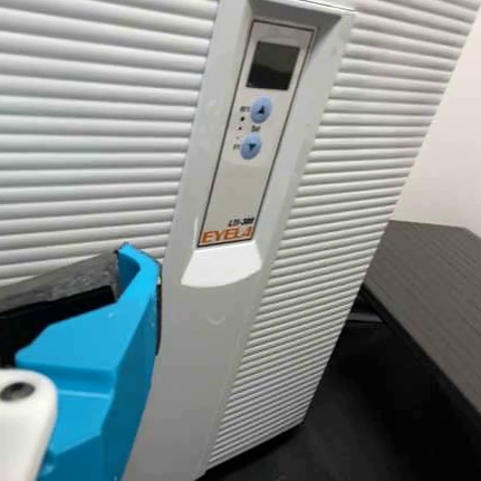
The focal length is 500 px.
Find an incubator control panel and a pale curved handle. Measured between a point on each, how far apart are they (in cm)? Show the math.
Incubator control panel: at (230, 184), depth ≈ 25.2 cm
Pale curved handle: at (222, 265), depth ≈ 27.6 cm
Offset in the image plane ≈ 4.3 cm
Depth offset = 27.6 − 25.2 = 2.4 cm
Total distance = √(offset in the image plane² + depth offset²) = √(4.3² + 2.4²) = 4.9 cm
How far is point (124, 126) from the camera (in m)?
0.205
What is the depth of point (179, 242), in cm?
25.2
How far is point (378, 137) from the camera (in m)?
0.295
